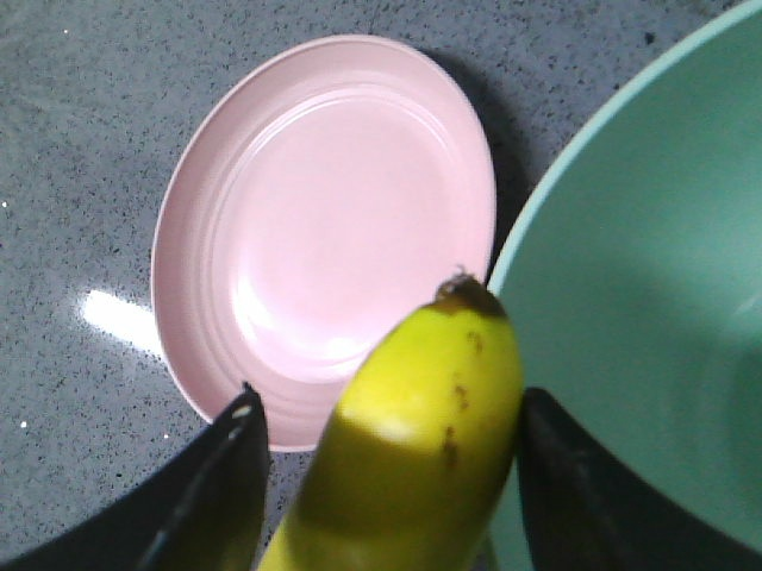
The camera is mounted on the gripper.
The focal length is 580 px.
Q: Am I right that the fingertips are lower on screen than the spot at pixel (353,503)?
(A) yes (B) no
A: B
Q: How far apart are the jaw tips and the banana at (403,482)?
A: 23 mm
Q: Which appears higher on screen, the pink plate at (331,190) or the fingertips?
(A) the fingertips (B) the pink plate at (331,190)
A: B
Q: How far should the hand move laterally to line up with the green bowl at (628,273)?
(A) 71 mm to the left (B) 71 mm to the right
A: B
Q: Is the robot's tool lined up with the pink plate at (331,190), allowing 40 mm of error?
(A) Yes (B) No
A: A
